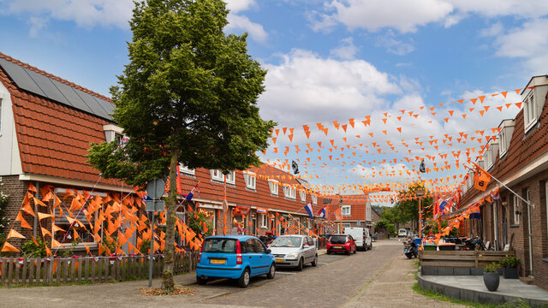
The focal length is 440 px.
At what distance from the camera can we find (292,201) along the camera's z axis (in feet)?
134

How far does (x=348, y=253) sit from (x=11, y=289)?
23.8 meters

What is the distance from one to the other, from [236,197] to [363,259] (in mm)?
8953

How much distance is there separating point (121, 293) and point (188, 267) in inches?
210

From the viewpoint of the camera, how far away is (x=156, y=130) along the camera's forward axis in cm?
1352

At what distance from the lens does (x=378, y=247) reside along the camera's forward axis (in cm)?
4600

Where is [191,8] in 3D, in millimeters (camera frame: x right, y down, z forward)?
(-2280, -4004, 12195)

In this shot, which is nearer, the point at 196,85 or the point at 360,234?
the point at 196,85

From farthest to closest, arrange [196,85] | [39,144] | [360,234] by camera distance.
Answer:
[360,234], [39,144], [196,85]

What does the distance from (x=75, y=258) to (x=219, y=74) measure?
22.3ft

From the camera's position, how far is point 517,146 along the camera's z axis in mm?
14469

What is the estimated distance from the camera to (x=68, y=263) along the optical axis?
502 inches

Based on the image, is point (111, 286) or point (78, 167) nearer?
point (111, 286)

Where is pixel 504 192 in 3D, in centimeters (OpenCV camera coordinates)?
(892, 151, 1709)

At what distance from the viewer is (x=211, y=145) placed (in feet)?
45.0

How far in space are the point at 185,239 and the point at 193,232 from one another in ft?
4.66

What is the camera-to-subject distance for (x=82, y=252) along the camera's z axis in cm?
1588

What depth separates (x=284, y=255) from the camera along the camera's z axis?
773 inches

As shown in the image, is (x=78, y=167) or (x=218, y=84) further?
(x=78, y=167)

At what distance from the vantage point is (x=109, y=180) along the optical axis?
670 inches

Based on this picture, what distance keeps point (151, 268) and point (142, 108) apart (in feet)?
14.9

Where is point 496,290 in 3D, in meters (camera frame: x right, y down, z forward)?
(5.44, 3.35, 10.83)

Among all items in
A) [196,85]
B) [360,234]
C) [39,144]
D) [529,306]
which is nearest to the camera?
[529,306]
